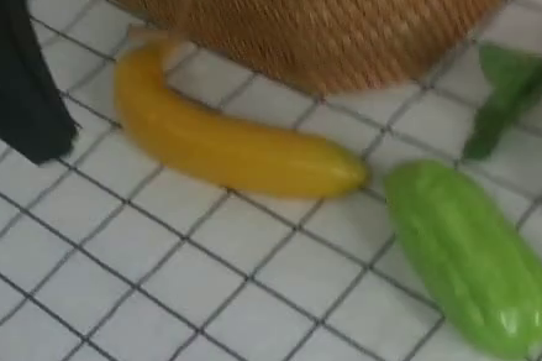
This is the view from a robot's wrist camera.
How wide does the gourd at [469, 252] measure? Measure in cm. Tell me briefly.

Approximately 4.9 centimeters.

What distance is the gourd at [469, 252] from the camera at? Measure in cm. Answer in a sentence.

The depth is 51.3 centimeters.

